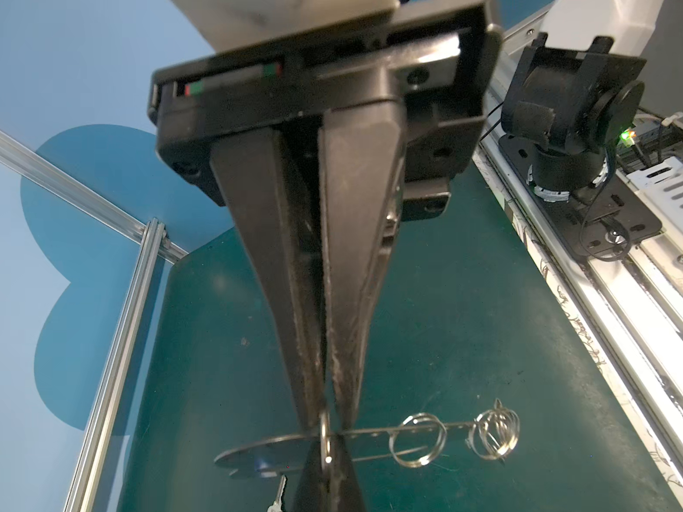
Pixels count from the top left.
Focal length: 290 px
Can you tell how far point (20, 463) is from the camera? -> Around 0.374 metres
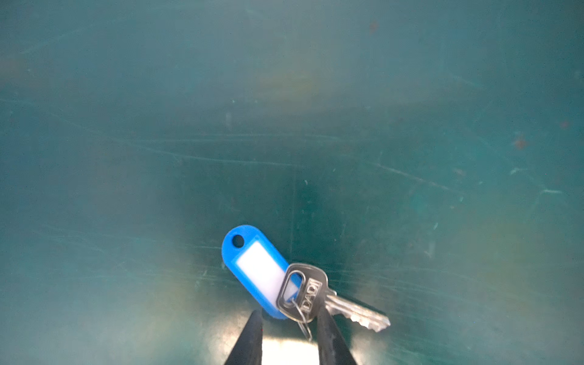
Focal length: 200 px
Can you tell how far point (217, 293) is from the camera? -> Around 0.104 metres
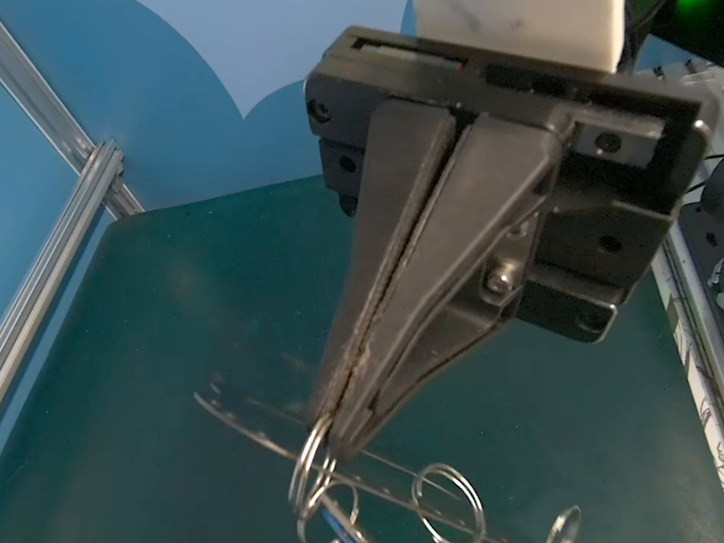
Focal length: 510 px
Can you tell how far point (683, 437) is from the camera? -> Around 0.399 metres
